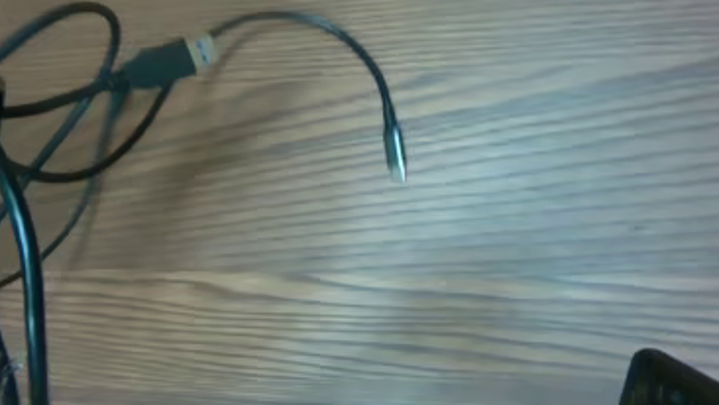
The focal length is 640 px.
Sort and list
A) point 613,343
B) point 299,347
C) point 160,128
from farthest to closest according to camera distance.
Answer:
1. point 160,128
2. point 299,347
3. point 613,343

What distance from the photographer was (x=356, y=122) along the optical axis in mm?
390

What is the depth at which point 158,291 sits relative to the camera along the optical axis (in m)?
0.40

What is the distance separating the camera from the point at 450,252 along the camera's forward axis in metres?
0.37

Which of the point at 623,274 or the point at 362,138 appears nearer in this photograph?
the point at 623,274

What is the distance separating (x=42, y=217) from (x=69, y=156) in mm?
45

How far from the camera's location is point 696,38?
36.2 cm

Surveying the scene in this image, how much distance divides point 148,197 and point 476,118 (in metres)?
0.21

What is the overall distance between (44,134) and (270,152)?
16.6 cm

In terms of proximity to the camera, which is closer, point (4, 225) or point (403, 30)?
point (403, 30)

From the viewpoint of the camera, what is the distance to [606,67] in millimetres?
368

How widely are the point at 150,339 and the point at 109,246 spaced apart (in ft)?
0.22

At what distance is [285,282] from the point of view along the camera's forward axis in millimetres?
387

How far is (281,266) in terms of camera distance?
1.276ft

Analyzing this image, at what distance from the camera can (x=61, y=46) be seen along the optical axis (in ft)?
1.42

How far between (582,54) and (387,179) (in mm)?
134

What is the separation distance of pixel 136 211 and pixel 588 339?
0.28 m

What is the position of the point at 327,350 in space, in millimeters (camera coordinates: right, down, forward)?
(-20, 86, 379)

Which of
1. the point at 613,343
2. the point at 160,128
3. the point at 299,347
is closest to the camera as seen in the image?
the point at 613,343

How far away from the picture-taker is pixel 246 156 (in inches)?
15.74

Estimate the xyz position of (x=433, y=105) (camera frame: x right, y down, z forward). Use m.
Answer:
(0.043, -0.059, 0.383)

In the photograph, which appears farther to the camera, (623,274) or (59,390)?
(59,390)

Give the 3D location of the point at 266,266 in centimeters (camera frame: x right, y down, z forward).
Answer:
(-5.8, 3.8, 39.1)
